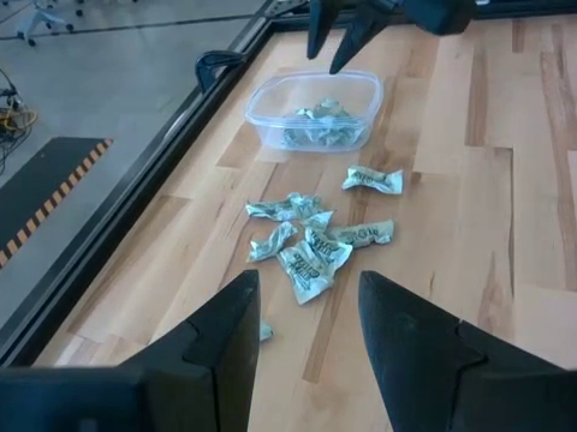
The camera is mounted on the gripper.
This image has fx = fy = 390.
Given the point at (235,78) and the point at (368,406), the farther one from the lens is the point at (235,78).
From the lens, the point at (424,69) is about 497 mm away.
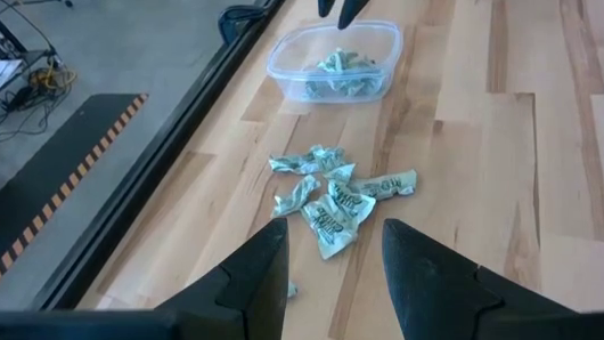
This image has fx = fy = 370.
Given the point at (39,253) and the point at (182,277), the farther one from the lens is the point at (39,253).
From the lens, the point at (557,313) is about 57 mm away.
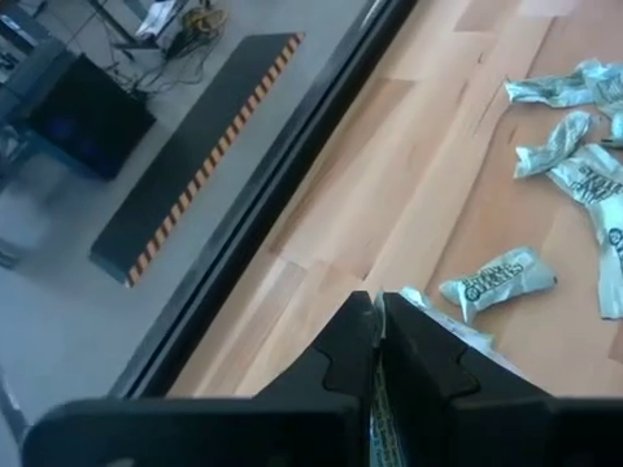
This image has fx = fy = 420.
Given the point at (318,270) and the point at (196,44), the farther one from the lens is the point at (196,44).
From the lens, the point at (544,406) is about 35 mm away.
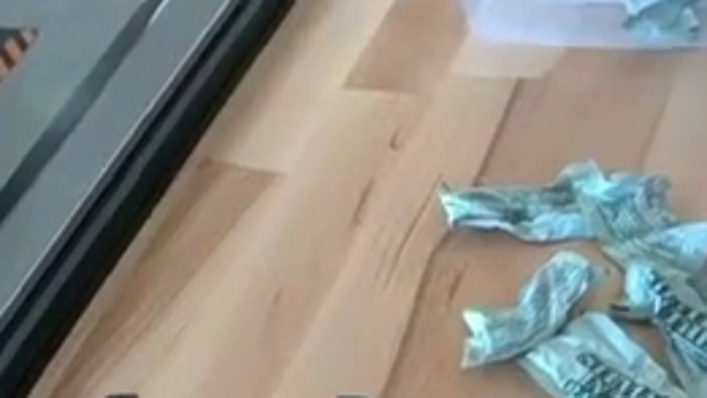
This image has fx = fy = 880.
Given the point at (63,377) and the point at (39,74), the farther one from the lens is the point at (39,74).
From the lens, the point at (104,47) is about 2127 mm away.
